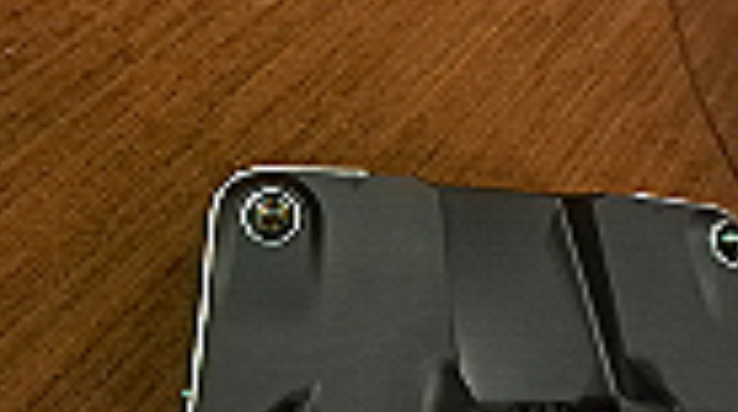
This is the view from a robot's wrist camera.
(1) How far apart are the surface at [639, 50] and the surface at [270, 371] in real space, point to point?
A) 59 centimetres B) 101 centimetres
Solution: B
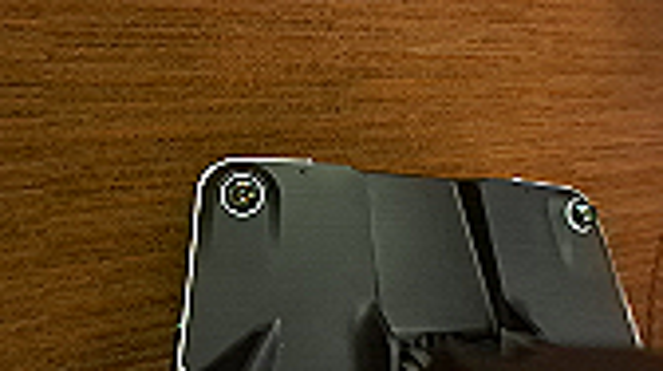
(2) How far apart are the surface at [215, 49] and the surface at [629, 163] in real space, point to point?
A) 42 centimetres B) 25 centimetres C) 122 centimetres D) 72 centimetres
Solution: C
